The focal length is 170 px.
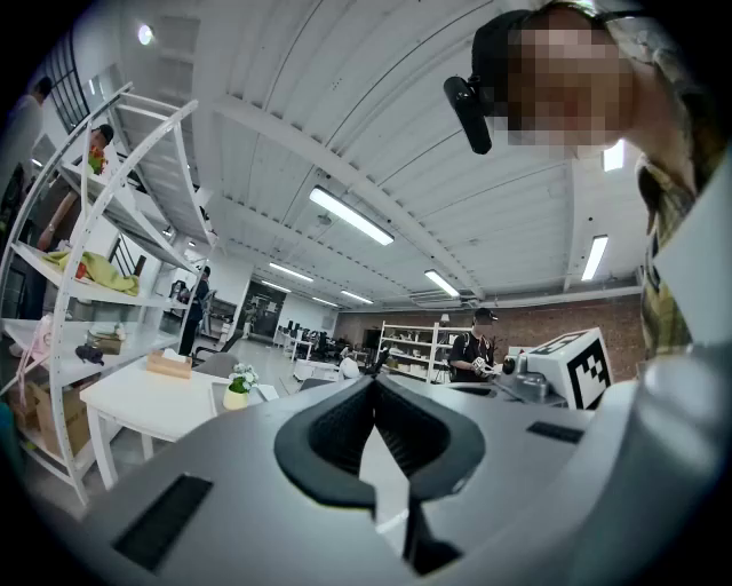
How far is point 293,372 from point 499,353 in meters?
4.993

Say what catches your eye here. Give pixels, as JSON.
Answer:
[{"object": "brown box", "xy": [169, 364]}]

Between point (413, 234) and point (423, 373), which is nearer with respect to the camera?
point (413, 234)

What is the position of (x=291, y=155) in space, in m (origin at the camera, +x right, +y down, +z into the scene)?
(-0.940, -1.623, 1.633)

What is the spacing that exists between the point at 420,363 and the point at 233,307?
6.038 m

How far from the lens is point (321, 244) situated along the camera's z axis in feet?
11.705

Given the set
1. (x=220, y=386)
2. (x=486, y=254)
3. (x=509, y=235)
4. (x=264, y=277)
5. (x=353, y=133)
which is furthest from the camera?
(x=264, y=277)

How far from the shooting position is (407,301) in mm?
5336

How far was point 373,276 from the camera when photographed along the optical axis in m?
4.554

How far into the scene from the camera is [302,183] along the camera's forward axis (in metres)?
2.059

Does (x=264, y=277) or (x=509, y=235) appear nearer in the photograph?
(x=509, y=235)

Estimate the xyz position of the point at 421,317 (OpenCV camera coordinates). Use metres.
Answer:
(1.498, 0.757, 4.951)

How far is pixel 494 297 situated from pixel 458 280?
1.149m

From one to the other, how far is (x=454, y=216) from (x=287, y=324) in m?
5.484

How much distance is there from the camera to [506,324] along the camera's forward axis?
3.496m

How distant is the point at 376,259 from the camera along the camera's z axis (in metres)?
3.748

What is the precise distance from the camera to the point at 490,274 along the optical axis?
3.175 m

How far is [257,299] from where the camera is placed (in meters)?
5.404
